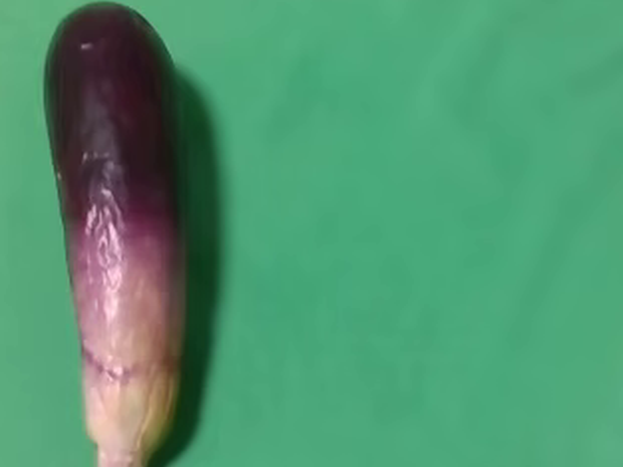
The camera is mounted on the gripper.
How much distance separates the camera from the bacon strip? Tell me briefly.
I don't see a bacon strip.

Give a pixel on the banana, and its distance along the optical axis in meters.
I'd need a view that shows the banana, and this one doesn't.

